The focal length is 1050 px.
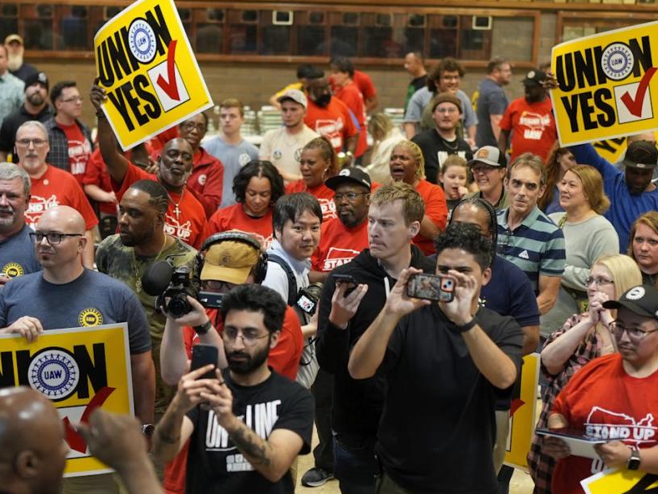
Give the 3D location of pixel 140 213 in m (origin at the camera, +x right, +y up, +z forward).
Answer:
(-0.89, 0.16, 4.91)

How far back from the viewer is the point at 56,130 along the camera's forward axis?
9.02 metres

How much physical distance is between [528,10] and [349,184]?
1172 centimetres

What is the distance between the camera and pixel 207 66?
1626cm

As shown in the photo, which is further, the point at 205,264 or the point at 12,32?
the point at 12,32

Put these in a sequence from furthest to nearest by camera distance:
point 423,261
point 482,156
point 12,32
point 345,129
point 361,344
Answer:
point 12,32, point 345,129, point 482,156, point 423,261, point 361,344

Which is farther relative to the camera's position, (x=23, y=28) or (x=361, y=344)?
(x=23, y=28)

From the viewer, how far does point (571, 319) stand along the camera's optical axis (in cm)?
478

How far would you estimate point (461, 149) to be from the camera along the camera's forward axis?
9.03 metres

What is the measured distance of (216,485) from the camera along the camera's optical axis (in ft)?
11.2

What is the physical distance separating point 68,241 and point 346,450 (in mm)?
1496

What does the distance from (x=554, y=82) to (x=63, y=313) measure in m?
4.35

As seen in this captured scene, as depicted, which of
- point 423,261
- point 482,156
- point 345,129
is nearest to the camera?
point 423,261

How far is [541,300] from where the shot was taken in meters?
5.71

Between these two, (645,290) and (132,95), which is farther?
(132,95)

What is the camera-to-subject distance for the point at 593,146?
7.84 m

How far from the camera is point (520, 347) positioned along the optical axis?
3.96 meters

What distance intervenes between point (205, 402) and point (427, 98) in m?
9.74

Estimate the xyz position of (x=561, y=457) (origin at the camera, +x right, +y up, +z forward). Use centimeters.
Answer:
(87, -79, 395)

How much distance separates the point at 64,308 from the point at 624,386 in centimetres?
230

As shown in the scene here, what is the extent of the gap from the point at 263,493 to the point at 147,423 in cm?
128

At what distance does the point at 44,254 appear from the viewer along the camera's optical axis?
4.38 meters

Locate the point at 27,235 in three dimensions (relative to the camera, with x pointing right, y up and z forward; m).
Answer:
(-1.48, 0.06, 5.09)
